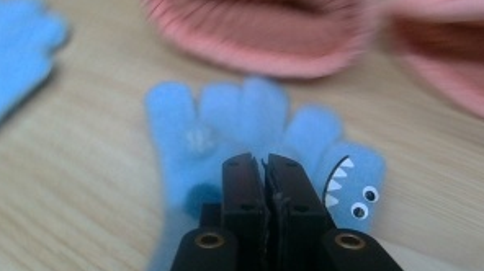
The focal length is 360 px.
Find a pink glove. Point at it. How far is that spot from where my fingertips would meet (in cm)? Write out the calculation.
Where the fingertips would meet: pixel (251, 196), depth ≈ 11.2 cm
Pink glove: pixel (273, 25), depth ≈ 14.2 cm
Forward = object depth − fingertip depth = 14.2 − 11.2 = 3.0 cm
Right of the fingertips ≈ 1.1 cm
Down from the fingertips ≈ -6.6 cm
Straight-line distance = √(forward² + right² + down²) = √(3.0² + 1.1² + (-6.6)²) = 7.3 cm
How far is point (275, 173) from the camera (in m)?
0.092
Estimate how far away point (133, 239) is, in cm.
12.3
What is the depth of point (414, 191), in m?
0.130
